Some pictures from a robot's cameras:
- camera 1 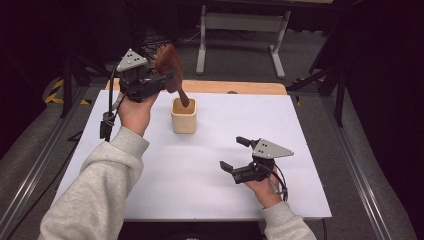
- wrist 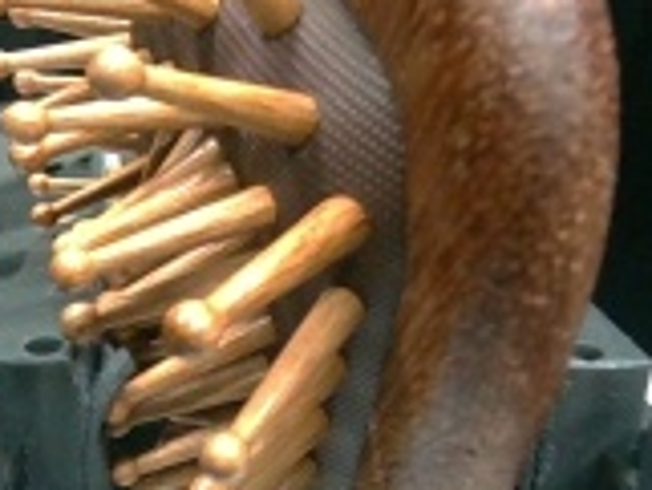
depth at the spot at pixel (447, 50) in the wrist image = 6 cm
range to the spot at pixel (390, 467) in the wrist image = 7 cm
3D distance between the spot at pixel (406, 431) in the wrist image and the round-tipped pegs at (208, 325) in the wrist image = 2 cm
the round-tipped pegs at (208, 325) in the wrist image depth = 7 cm
